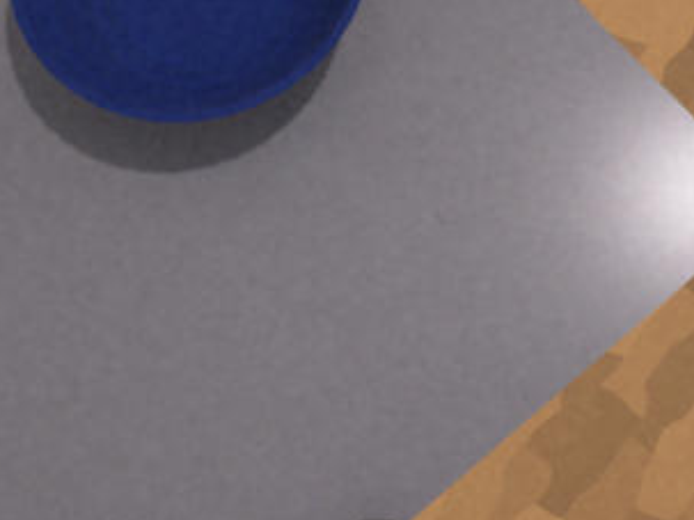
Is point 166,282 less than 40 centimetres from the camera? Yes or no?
Yes

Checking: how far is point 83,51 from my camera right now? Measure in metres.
0.28 metres.

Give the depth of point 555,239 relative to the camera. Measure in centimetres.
Point 555,239 sits about 28 centimetres away.

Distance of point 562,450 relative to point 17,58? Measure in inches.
8 inches

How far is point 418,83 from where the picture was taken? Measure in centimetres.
29 centimetres.

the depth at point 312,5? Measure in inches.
Roughly 11 inches from the viewpoint.

